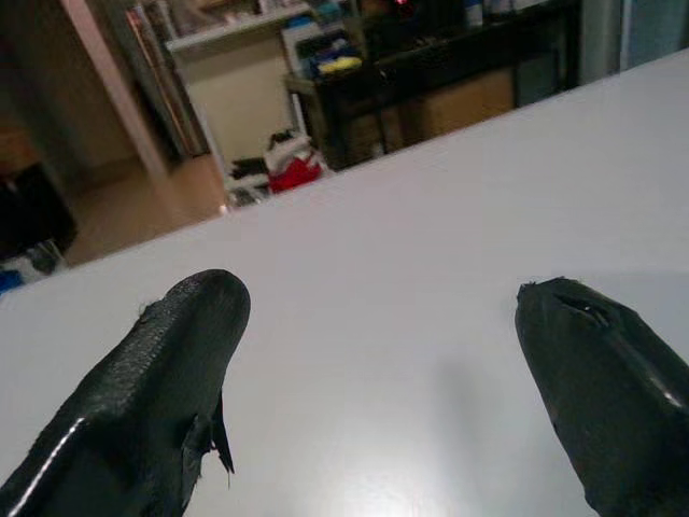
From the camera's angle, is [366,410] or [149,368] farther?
[366,410]

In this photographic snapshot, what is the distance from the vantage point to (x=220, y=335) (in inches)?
3.40

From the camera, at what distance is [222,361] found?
0.089 metres

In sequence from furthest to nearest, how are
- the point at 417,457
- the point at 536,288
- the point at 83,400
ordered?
the point at 417,457 → the point at 536,288 → the point at 83,400

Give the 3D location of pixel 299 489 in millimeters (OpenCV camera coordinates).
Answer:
(-24, 114, 220)

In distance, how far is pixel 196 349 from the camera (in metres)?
0.075

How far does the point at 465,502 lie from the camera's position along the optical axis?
0.194 m

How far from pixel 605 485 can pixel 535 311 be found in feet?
0.109

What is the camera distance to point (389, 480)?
213 millimetres

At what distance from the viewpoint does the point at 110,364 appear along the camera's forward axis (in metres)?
0.065

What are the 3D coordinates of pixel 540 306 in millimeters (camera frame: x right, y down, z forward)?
(39, 9, 90)

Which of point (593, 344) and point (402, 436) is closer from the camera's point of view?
point (593, 344)

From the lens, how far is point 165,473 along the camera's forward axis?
67mm

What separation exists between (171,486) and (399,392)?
0.662ft

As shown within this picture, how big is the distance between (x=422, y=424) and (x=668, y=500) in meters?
0.182

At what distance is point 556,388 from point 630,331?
2.1cm

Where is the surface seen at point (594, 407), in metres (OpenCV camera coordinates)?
(0.041, 0.025, 0.074)

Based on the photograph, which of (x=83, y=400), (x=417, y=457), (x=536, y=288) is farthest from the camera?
(x=417, y=457)

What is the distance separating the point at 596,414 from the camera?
0.074m

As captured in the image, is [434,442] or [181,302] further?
[434,442]

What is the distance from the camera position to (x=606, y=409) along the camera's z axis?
0.071 metres

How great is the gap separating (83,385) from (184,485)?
0.024m
